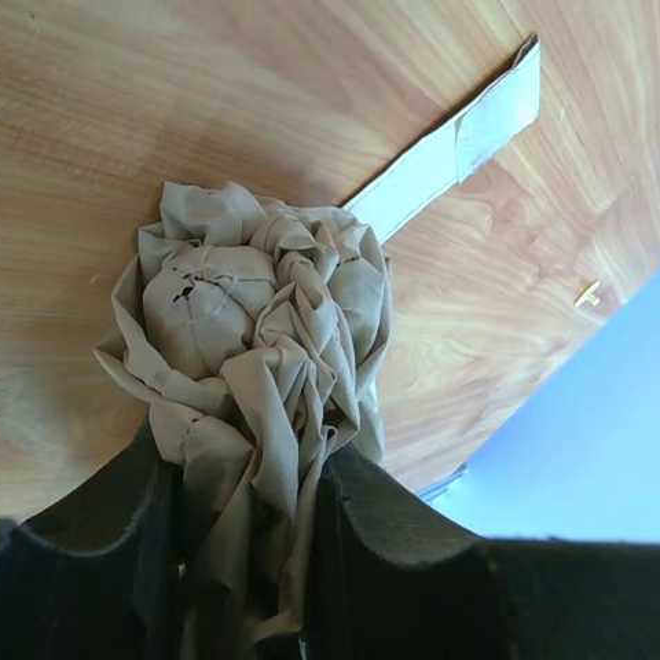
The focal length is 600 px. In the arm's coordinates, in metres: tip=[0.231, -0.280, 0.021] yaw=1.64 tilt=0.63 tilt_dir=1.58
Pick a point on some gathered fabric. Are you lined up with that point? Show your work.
Gathered fabric: pixel (245, 347)
Where the gripper would land if lowered vertically: (205, 352)
Offset right in the image ≈ -0.008 m (measured in the arm's xy plane; from this camera angle, the point appears right of the landing spot)
Offset up in the image ≈ 0.042 m
Image right, in the arm's axes = (cos(yaw), sin(yaw)) = (cos(1.64), sin(1.64)) = (-0.069, 0.998)
Image up, in the arm's axes = (-sin(yaw), cos(yaw)) = (-0.998, -0.069)
Move = offset right × image right + offset up × image up = -0.008 × (-0.069, 0.998) + 0.042 × (-0.998, -0.069) = (-0.041, -0.011) m
New position = tip + move = (0.231, -0.280) + (-0.041, -0.011) = (0.190, -0.291) m
Distance to move = √((-0.041)² + (-0.011)²) = 0.042 m
Lined up (within 0.02 m)? 0.042 ≥ 0.02, so no
